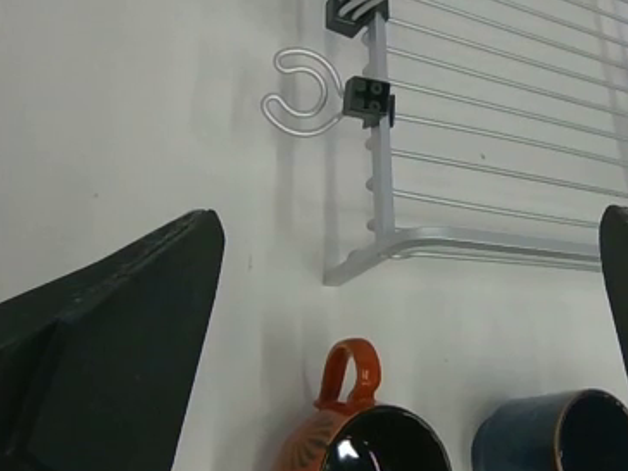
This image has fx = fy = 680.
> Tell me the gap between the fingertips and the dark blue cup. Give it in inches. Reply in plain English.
The separation between the fingertips and the dark blue cup measures 9.1 inches.
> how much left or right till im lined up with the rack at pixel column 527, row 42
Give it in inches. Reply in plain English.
The off-center distance of the rack from the gripper centerline is 3.9 inches right.
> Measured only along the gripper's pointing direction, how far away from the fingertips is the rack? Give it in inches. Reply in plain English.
The gripper's remaining advance to be level with the rack is 13.5 inches.
